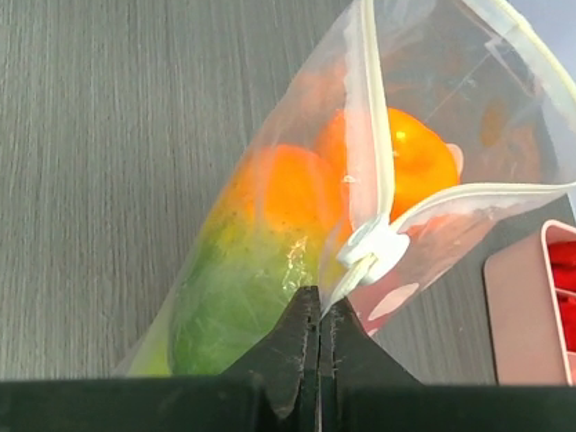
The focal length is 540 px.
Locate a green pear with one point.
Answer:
[224,307]

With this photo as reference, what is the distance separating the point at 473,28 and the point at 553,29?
2.103ft

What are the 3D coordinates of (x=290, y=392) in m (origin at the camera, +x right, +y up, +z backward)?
(0.000, -0.026, -0.079)

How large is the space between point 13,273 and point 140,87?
0.552 feet

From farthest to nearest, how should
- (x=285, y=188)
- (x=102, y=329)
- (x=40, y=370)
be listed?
(x=102, y=329) → (x=40, y=370) → (x=285, y=188)

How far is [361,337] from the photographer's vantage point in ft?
0.35

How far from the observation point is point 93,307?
13.39 inches

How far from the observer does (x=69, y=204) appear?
1.175ft

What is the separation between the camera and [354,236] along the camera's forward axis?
0.13m

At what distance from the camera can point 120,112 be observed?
1.324ft

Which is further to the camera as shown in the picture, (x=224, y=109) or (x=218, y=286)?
(x=224, y=109)

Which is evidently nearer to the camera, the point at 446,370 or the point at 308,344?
the point at 308,344

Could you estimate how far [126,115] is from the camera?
0.40 meters

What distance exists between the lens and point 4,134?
14.03 inches

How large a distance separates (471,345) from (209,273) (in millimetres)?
377

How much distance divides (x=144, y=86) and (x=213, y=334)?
289 mm

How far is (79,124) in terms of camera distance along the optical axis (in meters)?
0.38

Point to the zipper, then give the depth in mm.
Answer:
[368, 250], 123 mm

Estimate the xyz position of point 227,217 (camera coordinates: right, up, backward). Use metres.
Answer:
(-0.022, -0.001, -0.200)
